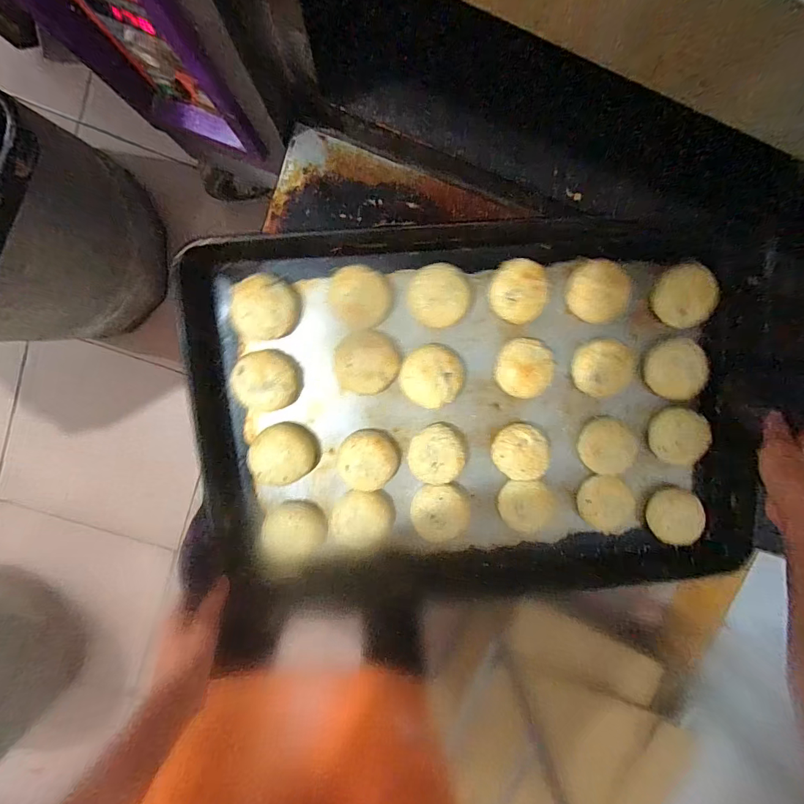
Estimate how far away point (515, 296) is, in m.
0.415
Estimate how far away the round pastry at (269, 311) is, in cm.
42.1
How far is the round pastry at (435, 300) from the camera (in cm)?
42.8
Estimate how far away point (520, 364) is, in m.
0.430
